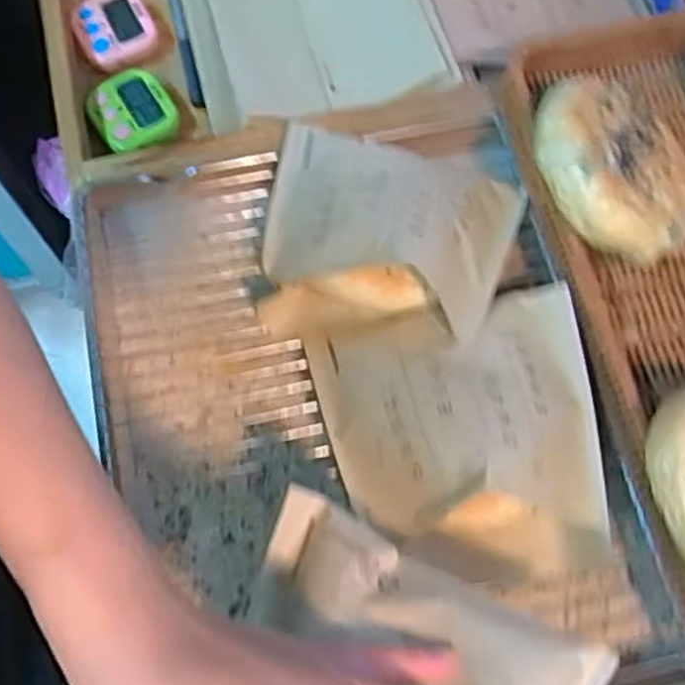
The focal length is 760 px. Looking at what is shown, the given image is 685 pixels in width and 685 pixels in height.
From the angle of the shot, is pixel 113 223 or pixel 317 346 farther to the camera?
pixel 113 223

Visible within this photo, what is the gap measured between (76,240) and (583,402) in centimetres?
88.1

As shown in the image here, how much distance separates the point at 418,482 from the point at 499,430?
50 millimetres

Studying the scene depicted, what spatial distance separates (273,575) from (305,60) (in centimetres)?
40.6

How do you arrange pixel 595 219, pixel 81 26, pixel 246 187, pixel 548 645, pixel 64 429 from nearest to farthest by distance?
pixel 64 429 → pixel 548 645 → pixel 595 219 → pixel 246 187 → pixel 81 26

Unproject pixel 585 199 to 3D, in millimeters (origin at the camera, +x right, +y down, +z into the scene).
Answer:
(136, -80, 430)

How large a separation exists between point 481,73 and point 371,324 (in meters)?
0.231

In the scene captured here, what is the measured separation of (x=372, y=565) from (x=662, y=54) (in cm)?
40.9

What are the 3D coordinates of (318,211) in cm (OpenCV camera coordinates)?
(-1.4, -7.7, 45.0)

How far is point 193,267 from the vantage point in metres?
0.533

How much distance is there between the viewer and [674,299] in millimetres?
491

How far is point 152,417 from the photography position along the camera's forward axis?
0.507 metres

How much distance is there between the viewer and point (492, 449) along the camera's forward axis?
384 millimetres

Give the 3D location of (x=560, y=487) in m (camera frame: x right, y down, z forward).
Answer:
(0.115, 0.077, 0.405)

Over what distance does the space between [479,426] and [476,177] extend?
0.605ft

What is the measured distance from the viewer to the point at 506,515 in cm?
41.6

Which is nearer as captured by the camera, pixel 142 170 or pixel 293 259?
pixel 293 259

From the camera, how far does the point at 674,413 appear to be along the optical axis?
38.3 cm

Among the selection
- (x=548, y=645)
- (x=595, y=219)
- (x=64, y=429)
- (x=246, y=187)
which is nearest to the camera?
(x=64, y=429)

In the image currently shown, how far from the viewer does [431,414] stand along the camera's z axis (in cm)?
40.7

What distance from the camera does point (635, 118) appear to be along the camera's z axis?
0.474 m

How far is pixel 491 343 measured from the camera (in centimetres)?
44.0

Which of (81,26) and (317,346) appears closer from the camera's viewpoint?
(317,346)
